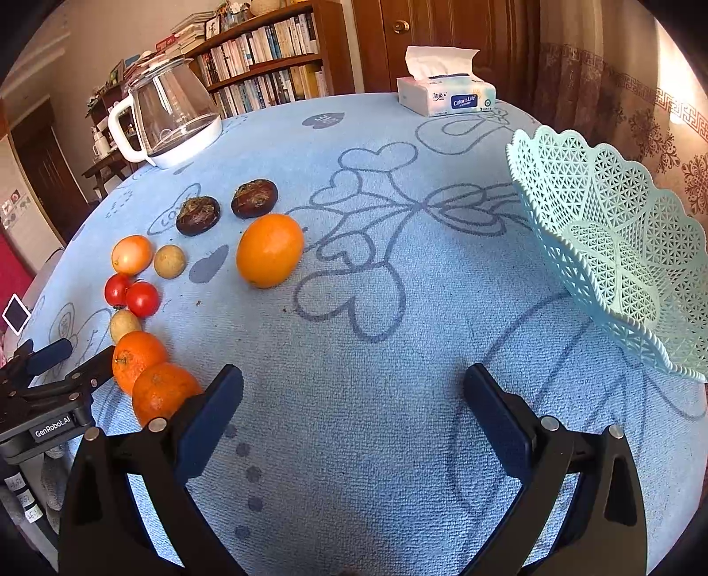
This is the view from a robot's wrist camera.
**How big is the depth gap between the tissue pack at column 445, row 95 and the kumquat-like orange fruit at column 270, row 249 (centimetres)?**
14.3cm.

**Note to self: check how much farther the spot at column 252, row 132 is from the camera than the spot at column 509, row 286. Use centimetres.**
21.7cm.

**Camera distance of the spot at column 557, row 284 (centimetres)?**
13.0cm.

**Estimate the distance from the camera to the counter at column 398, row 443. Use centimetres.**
9.8cm.

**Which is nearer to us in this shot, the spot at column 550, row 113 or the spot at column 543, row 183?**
The spot at column 543, row 183.

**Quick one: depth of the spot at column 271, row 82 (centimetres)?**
97.2cm.

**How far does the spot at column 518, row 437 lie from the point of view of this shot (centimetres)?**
6.1cm.

